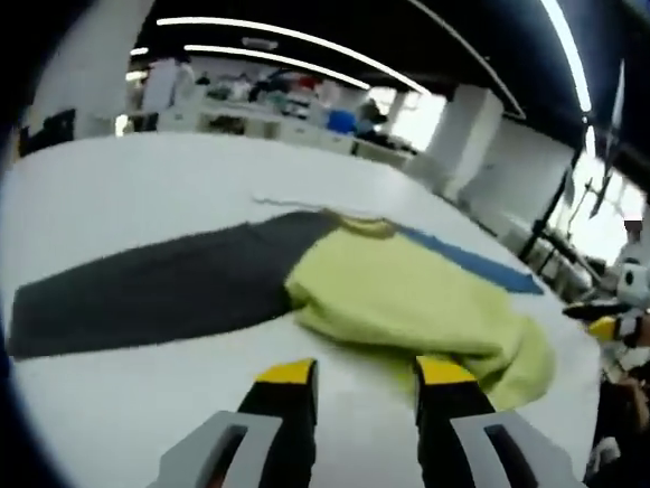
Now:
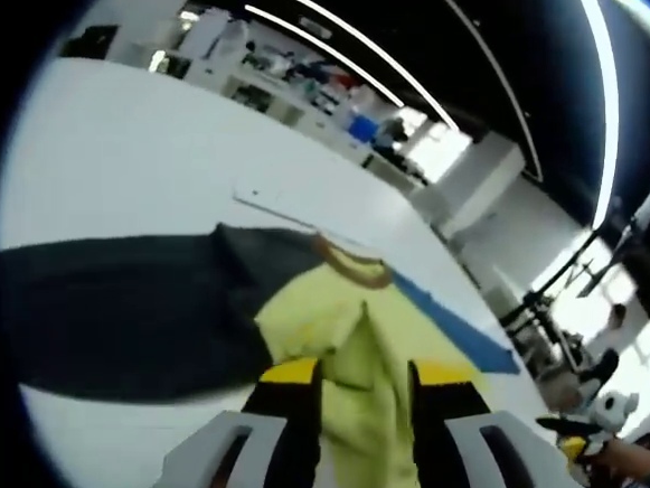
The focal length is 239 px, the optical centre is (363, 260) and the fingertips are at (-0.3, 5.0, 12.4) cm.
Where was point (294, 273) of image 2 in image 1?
[313, 240]
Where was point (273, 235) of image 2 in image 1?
[289, 218]
